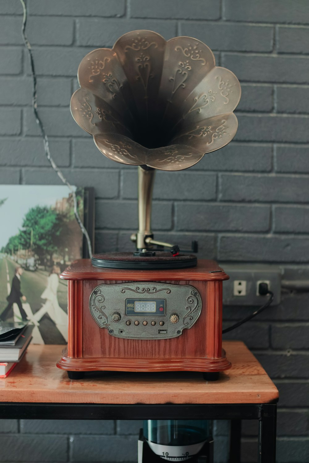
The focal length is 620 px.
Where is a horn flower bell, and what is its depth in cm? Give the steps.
Location: (155, 101)
Edge pixels: (76, 90), (232, 111)
Apparent size = √((232 − 76)² + (111 − 90)²) = 157 px
Physical size ≈ 37.1 cm
Depth = focal length × physical size / apparent size = 620 × 37.1 / 157 = 146.5 cm
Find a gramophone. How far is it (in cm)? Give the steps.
Location: (154, 277)
Edge pixels: (143, 369), (159, 36)
Apparent size = √((159 − 143)² + (369 − 36)²) = 333 px
Physical size ≈ 75.0 cm
Depth = focal length × physical size / apparent size = 620 × 75.0 / 333 = 139.6 cm
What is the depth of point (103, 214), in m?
1.735
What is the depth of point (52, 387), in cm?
134.5
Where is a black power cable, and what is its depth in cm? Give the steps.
Location: (267, 304)
Edge pixels: (223, 334), (270, 290)
Apparent size = √((270 − 223)² + (334 − 290)²) = 64 px
Physical size ≈ 17.1 cm
Depth = focal length × physical size / apparent size = 620 × 17.1 / 64 = 165.7 cm
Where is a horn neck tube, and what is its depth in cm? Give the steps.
Location: (144, 205)
Edge pixels: (142, 249), (147, 166)
Apparent size = √((147 − 142)² + (249 − 166)²) = 83 px
Physical size ≈ 20.1 cm
Depth = focal length × physical size / apparent size = 620 × 20.1 / 83 = 150.1 cm
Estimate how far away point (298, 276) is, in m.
1.745
